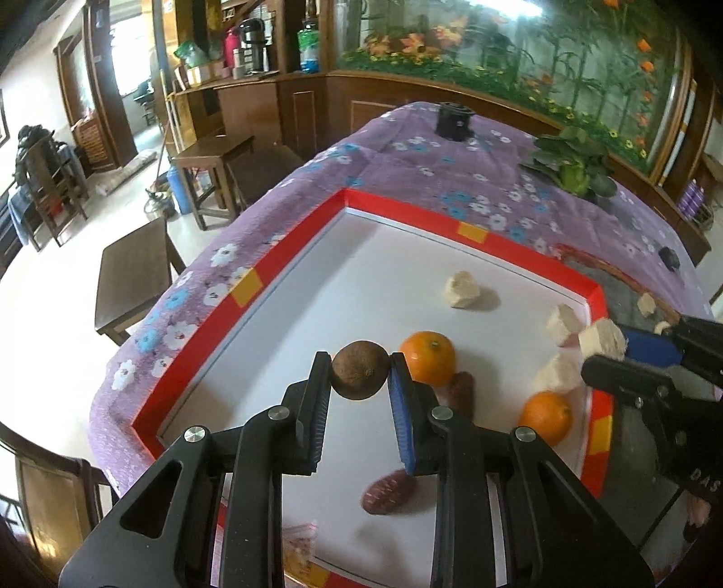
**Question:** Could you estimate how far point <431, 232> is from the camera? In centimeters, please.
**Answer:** approximately 23.8 cm

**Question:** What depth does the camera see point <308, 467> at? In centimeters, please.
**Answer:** approximately 6.7 cm

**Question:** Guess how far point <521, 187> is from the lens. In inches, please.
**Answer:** approximately 13.1 in

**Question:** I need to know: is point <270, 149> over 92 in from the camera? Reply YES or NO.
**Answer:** NO

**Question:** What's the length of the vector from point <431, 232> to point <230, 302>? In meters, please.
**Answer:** approximately 0.175 m

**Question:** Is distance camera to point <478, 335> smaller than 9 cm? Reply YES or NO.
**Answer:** NO

